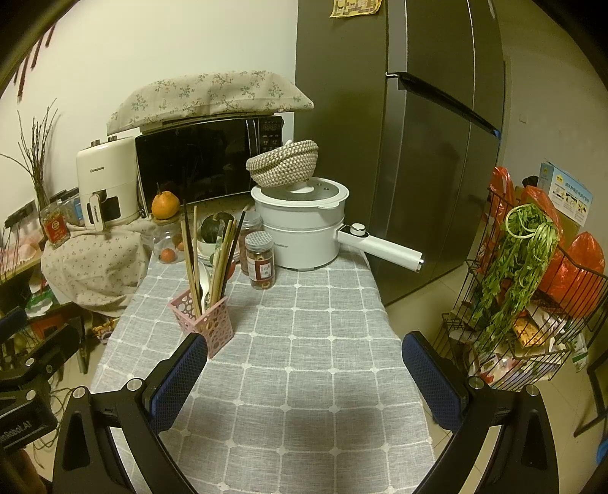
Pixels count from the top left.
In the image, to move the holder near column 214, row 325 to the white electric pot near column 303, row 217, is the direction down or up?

up

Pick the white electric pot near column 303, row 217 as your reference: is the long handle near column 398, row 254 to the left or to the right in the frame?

right

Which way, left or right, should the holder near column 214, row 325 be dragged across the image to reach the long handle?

right

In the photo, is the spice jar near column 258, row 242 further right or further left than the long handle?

left

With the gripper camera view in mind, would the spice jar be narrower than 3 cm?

no

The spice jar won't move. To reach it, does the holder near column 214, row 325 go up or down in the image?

up

